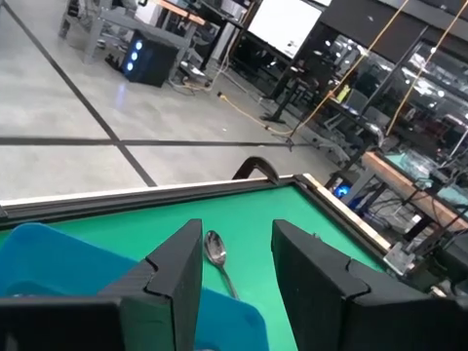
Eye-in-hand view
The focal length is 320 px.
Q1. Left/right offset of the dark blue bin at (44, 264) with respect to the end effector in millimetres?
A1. left 164 mm

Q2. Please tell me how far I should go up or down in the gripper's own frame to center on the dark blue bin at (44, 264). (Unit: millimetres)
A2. down 120 mm

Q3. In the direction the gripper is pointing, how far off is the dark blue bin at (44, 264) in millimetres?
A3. 151 mm

